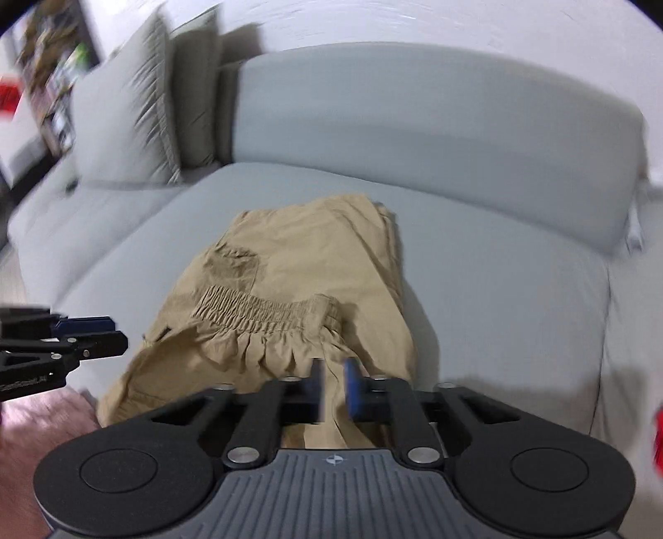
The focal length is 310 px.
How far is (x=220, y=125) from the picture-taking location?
637mm

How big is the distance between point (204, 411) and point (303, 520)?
0.141 feet

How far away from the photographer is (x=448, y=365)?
27.2cm

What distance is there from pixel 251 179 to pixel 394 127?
314 mm

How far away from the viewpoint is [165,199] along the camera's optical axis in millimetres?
622

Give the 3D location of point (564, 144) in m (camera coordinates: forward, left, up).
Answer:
(0.345, -0.361, 0.230)

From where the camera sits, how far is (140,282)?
1.340ft

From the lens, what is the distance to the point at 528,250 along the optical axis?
37.2 centimetres

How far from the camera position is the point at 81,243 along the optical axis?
0.558 metres

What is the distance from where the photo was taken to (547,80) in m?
0.314

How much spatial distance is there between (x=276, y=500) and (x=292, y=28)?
0.821m

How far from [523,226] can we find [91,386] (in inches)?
25.54

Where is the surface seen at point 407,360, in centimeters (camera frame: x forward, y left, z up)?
(22.0, -5.2, -5.4)

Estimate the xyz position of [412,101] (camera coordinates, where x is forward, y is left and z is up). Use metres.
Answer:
(0.439, -0.129, 0.318)

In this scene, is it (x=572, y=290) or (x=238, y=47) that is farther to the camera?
(x=238, y=47)

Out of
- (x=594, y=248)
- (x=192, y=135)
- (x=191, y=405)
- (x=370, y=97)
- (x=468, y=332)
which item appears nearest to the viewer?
(x=191, y=405)

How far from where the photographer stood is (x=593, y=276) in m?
0.328

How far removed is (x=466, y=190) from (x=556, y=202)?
16.1cm

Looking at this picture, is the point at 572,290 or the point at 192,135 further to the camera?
the point at 192,135

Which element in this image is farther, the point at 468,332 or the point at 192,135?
the point at 192,135

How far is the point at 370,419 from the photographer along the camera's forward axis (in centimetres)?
8.8

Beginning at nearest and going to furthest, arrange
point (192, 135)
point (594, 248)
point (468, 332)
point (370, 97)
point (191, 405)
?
point (191, 405)
point (468, 332)
point (594, 248)
point (370, 97)
point (192, 135)

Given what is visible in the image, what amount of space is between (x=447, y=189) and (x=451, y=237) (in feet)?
0.441
